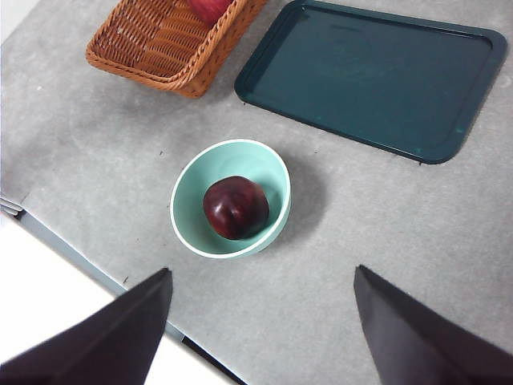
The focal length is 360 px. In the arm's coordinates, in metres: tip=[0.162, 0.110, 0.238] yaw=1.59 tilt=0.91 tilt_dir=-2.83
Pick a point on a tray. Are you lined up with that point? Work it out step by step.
Tray: pixel (377, 72)
Where the gripper would land, going straight down: (351, 342)
Gap right in the picture ≈ 0.059 m
Gap up in the picture ≈ 0.272 m
Picture right, in the arm's axes = (cos(yaw), sin(yaw)) = (cos(1.59), sin(1.59)) = (-0.019, 1.000)
Picture up, in the arm's axes = (-sin(yaw), cos(yaw)) = (-1.000, -0.019)
Move = gap right × picture right + gap up × picture up = 0.059 × (-0.019, 1.000) + 0.272 × (-1.000, -0.019) = (-0.273, 0.054) m
Target = tip + move = (0.162, 0.110) + (-0.273, 0.054) = (-0.111, 0.164) m
Distance to move = √((-0.273)² + 0.054²) = 0.278 m
Lined up (within 0.02 m)? 0.278 ≥ 0.02, so no
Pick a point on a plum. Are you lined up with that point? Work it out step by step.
Plum: pixel (234, 207)
Where the gripper would land, going straight down: (351, 342)
Gap right in the picture ≈ -0.084 m
Gap up in the picture ≈ 0.109 m
Picture right, in the arm's axes = (cos(yaw), sin(yaw)) = (cos(1.59), sin(1.59)) = (-0.019, 1.000)
Picture up, in the arm's axes = (-sin(yaw), cos(yaw)) = (-1.000, -0.019)
Move = gap right × picture right + gap up × picture up = -0.084 × (-0.019, 1.000) + 0.109 × (-1.000, -0.019) = (-0.107, -0.086) m
Target = tip + move = (0.162, 0.110) + (-0.107, -0.086) = (0.055, 0.024) m
Distance to move = √((-0.107)² + (-0.086)²) = 0.137 m
Lined up (within 0.02 m)? 0.137 ≥ 0.02, so no
